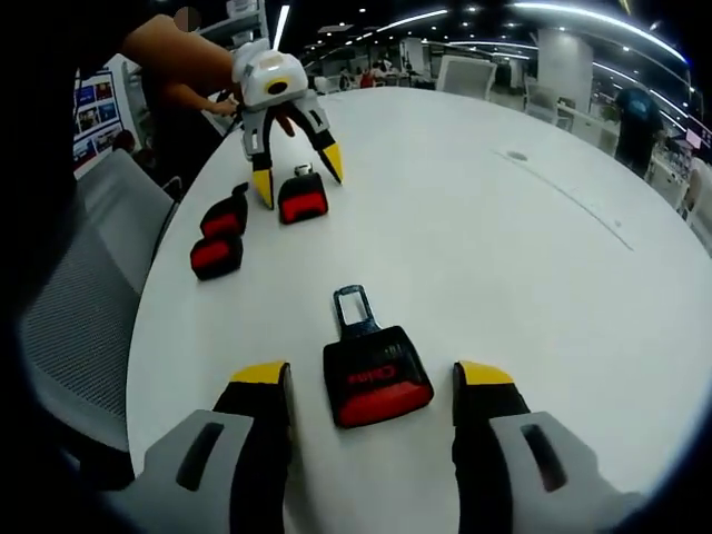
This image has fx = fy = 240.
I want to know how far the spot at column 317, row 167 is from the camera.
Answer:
About 0.360 m.
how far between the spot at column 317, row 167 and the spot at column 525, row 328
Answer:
About 0.360 m.
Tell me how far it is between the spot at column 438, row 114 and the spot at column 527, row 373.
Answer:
About 0.722 m.
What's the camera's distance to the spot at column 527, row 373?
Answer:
About 0.111 m.
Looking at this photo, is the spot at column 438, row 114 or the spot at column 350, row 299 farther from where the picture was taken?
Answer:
The spot at column 438, row 114.
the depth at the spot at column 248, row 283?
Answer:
About 0.199 m.
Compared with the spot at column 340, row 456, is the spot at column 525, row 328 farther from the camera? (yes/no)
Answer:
Yes.
